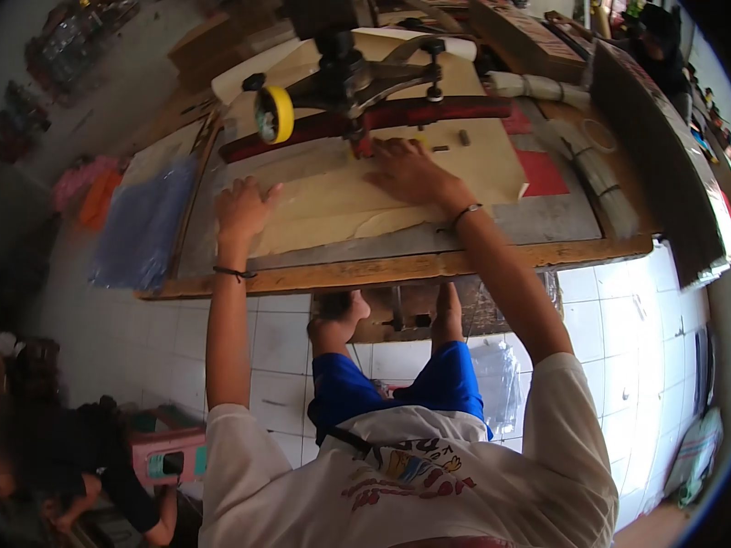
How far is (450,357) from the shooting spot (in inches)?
24.72

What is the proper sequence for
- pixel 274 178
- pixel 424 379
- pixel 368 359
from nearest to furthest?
pixel 274 178 < pixel 424 379 < pixel 368 359

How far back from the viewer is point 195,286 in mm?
421

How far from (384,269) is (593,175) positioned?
15.88 inches

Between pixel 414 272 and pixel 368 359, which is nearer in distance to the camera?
pixel 414 272

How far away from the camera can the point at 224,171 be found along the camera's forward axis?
1.622 feet

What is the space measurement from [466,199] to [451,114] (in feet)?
0.48

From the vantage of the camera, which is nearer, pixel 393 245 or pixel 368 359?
pixel 393 245

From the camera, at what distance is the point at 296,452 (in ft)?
3.48

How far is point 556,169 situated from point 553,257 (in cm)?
16.7

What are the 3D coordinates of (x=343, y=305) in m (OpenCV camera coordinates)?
(-0.097, 0.138, 1.225)

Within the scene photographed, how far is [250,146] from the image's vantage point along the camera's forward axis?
1.258 feet

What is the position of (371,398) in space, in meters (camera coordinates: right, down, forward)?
(0.018, 0.280, 0.589)

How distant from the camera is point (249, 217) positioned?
1.258ft

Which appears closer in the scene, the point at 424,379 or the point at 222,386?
the point at 222,386

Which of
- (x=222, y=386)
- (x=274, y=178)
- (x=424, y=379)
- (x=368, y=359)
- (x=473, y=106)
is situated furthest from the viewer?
(x=368, y=359)

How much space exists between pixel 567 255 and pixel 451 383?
357 millimetres

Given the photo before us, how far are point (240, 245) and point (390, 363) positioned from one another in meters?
0.95

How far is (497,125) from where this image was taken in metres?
0.42

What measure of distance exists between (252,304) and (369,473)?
1172mm

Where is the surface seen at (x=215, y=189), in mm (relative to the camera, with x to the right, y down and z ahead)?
(-298, -171, 488)

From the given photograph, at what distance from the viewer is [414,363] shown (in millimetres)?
1155

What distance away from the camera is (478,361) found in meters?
1.07
